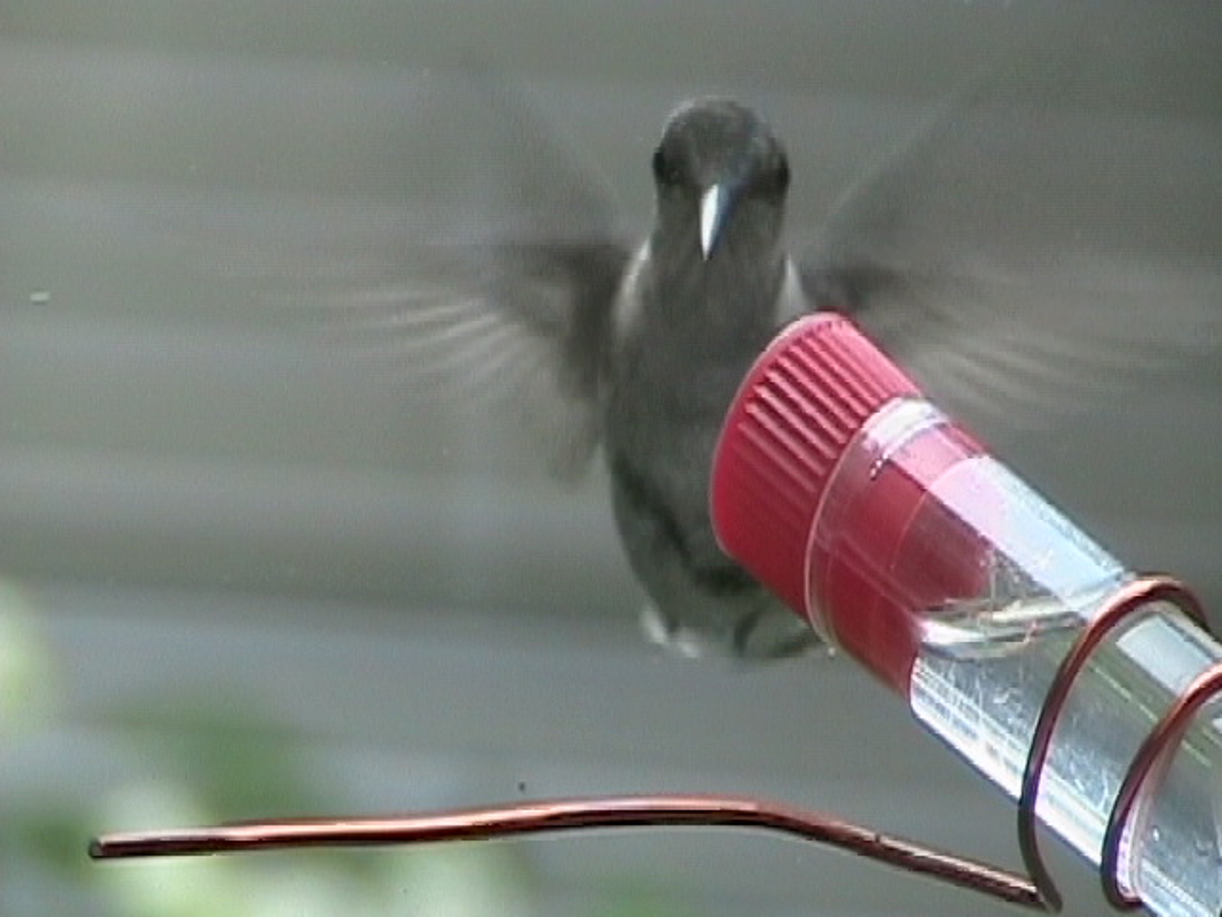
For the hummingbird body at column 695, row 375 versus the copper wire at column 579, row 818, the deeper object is the hummingbird body.
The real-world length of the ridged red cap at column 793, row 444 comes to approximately 2.4 cm.
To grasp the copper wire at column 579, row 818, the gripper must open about 0.2 cm.
